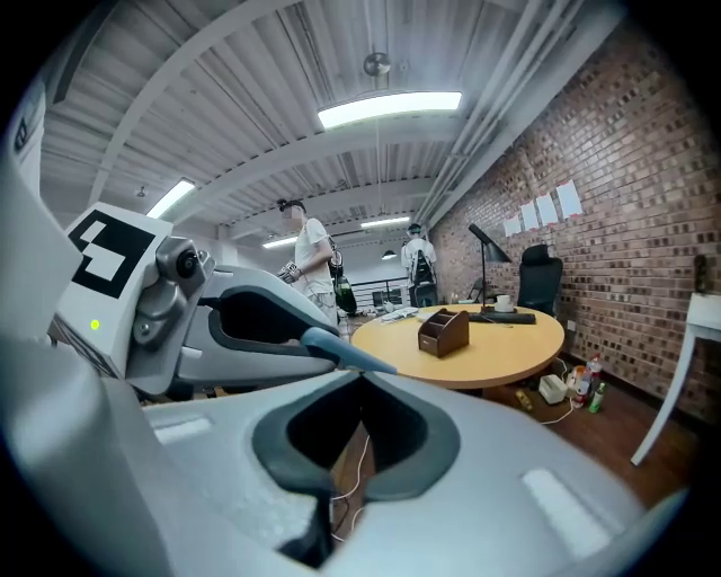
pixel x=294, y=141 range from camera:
5.8 feet
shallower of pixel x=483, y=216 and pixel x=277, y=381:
Pixel x=277, y=381
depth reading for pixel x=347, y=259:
16.7 feet
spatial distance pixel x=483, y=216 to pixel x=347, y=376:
10.3 feet
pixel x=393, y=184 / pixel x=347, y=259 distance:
8.4 feet
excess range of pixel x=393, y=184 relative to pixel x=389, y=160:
2.2 feet
